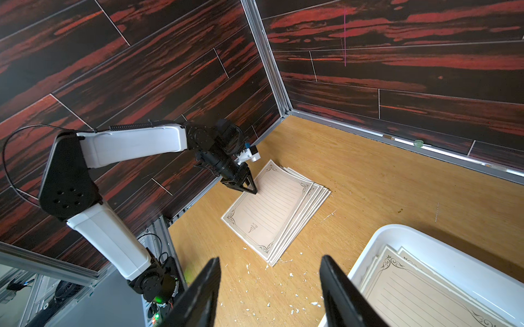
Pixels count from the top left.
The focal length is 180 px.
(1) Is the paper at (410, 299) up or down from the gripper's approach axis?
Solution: Down
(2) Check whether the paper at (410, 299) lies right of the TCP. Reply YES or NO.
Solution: YES
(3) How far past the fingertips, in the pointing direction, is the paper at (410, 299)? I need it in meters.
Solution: 0.136 meters
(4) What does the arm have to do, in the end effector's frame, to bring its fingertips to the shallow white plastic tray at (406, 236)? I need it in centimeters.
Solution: Right by 27.7 centimeters, down by 19.7 centimeters and forward by 20.2 centimeters
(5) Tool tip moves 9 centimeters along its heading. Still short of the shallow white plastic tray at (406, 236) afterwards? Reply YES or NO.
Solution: YES
